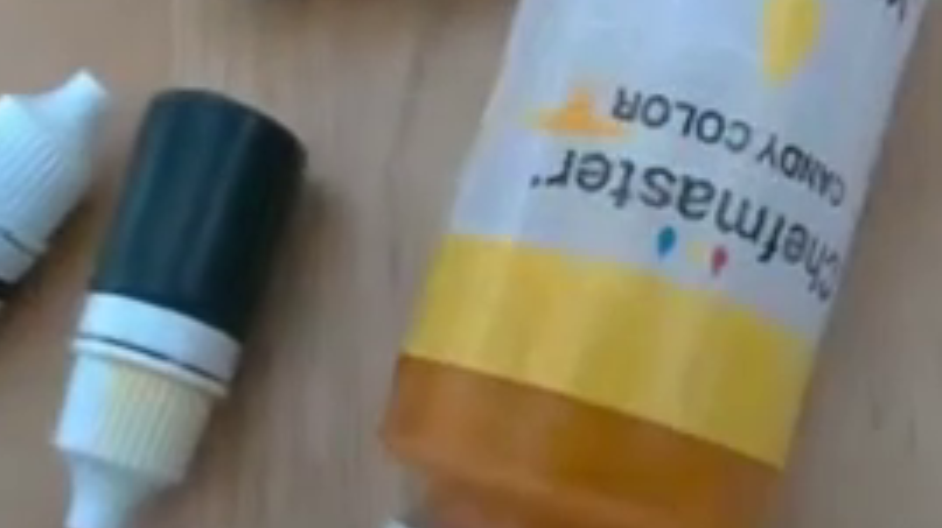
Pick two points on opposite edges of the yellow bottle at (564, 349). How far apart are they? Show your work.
True size ~ 3.1 cm
Opposite edges: (421, 305), (796, 421)
Size in pixels = sqrt((796 - 421)**2 + (421 - 305)**2) = 393 px
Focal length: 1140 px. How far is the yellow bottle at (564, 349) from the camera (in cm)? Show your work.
Distance = focal length * true size / size in pixels = 1140 * 3.1 / 393 = 9.0 cm
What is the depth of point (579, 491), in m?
0.084
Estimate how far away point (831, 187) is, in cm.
8.6
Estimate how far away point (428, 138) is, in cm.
12.8
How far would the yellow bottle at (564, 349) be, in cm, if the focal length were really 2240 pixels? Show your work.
Distance = focal length * true size / size in pixels = 2240 * 3.1 / 393 = 17.7 cm
